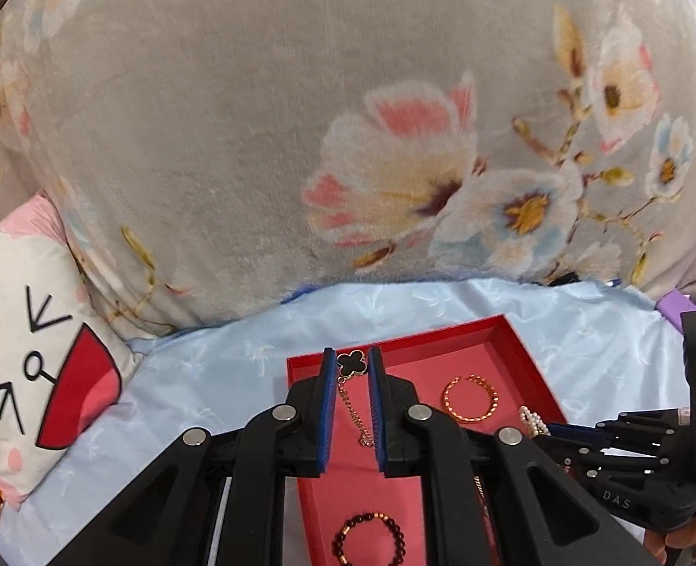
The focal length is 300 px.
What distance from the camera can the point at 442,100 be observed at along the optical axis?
0.214 m

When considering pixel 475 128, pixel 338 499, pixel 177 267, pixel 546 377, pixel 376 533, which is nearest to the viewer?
pixel 376 533

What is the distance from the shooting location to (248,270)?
13.62 inches

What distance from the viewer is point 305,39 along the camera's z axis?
173 mm

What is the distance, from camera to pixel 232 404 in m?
0.295

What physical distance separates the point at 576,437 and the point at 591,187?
1.008 feet

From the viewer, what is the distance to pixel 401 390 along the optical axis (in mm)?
85

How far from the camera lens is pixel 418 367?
0.315 m

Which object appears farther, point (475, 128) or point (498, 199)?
point (498, 199)

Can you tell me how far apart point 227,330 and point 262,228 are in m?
0.160

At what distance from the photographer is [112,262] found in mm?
312

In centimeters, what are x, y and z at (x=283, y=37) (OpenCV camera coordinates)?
(-5.2, -19.4, 17.0)

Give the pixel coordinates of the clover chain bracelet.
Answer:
(351, 365)

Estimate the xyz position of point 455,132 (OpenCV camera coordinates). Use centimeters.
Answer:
(10.0, -14.0, 23.7)

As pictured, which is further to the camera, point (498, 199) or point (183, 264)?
point (183, 264)

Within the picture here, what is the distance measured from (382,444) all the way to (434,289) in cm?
31.9

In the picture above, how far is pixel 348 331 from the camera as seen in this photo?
1.153 feet

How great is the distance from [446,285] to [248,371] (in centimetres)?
27.1
